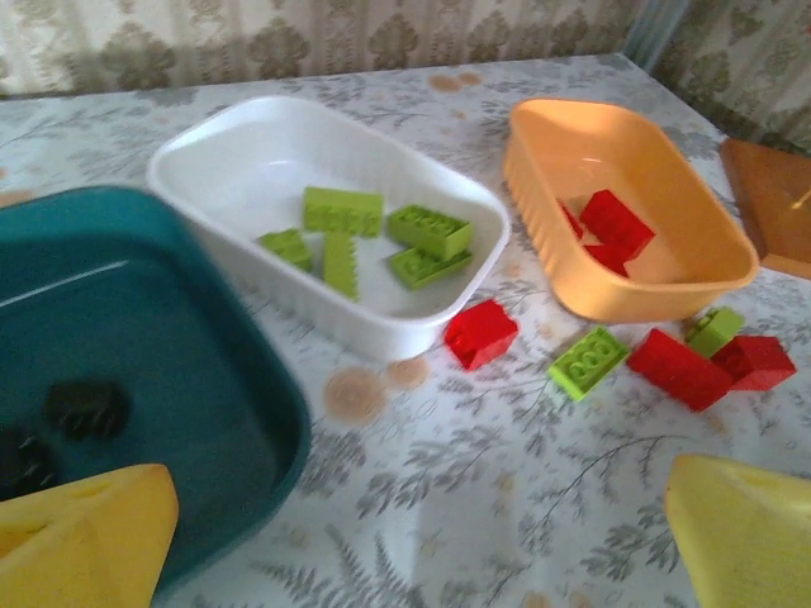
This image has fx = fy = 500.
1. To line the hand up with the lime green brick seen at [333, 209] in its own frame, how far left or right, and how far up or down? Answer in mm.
The in-plane displacement from the gripper axis to the lime green brick seen at [333, 209] amounts to 63 mm left and 30 mm down.
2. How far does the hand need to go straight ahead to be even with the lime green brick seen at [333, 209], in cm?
Only counting the approach direction, the lime green brick seen at [333, 209] is forward of the fingertip plane by 31.3 cm.
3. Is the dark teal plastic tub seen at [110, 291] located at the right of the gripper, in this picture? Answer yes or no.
no
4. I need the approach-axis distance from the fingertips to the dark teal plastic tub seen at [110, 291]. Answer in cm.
The forward distance from the fingertips along the gripper's pointing direction to the dark teal plastic tub seen at [110, 291] is 23.8 cm.
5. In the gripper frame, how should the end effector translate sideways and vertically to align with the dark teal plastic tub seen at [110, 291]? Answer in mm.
The in-plane displacement from the gripper axis to the dark teal plastic tub seen at [110, 291] amounts to 209 mm left and 68 mm down.
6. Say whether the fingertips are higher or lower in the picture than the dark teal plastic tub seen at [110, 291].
The fingertips are lower in the picture.
